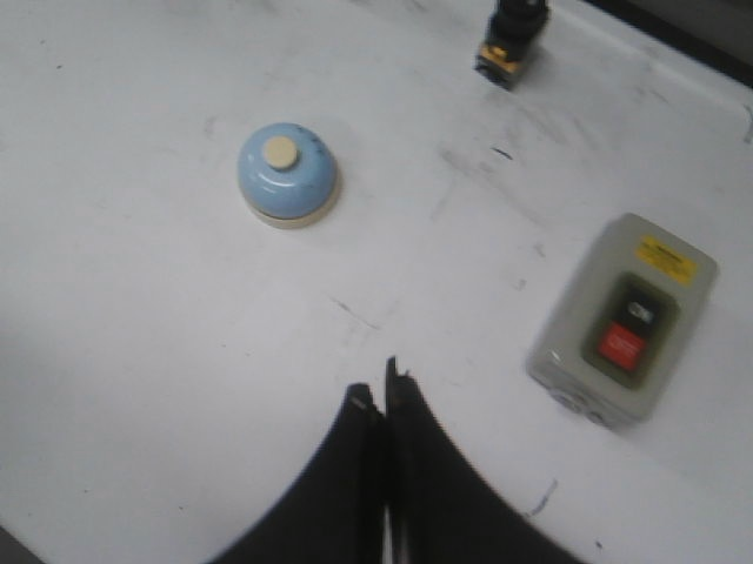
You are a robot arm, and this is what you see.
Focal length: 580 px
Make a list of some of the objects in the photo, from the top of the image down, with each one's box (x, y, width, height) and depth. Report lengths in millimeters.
1. blue round knob: [238, 123, 101, 105]; 329 mm
2. gray switch box: [527, 214, 191, 213]; 287 mm

